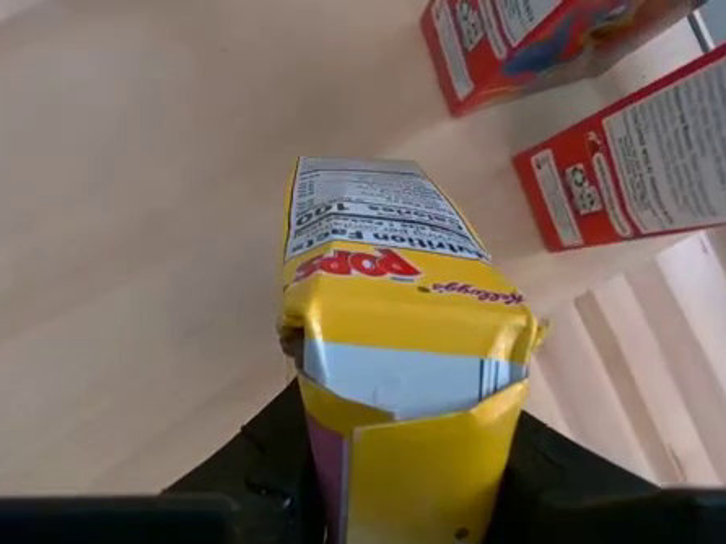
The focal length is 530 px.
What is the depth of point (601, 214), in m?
0.171
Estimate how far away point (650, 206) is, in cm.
14.8
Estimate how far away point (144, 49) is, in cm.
20.0
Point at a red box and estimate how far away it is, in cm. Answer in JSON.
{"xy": [710, 152], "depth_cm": 12.3}
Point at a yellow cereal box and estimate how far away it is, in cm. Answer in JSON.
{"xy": [411, 328], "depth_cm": 6.4}
